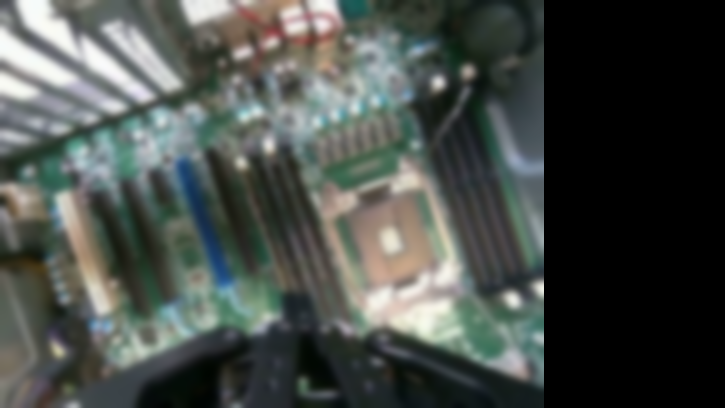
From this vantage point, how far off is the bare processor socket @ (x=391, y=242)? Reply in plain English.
From where the picture was taken, the bare processor socket @ (x=391, y=242) is about 0.229 m away.
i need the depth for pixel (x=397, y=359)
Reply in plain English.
The image puts pixel (x=397, y=359) at a depth of 0.097 m.
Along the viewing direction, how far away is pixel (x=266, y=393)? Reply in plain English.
The image puts pixel (x=266, y=393) at a depth of 0.072 m.
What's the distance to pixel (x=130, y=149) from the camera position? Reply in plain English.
The estimated depth of pixel (x=130, y=149) from the camera is 0.233 m.
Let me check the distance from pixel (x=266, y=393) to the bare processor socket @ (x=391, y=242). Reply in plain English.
The Euclidean distance from pixel (x=266, y=393) to the bare processor socket @ (x=391, y=242) measures 0.178 m.
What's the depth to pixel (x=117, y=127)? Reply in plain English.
Measured from the camera, pixel (x=117, y=127) is 0.233 m away.
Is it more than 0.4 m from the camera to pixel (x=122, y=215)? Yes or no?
no
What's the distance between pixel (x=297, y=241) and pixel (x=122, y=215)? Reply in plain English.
Measured in 3D, the distance from pixel (x=297, y=241) to pixel (x=122, y=215) is 0.123 m.
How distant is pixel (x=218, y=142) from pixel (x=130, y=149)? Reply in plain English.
The vector from pixel (x=130, y=149) to pixel (x=218, y=142) has a length of 0.062 m.
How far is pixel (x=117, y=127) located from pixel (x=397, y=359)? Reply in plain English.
In the real scene, pixel (x=117, y=127) and pixel (x=397, y=359) are separated by 0.222 m, point to point.
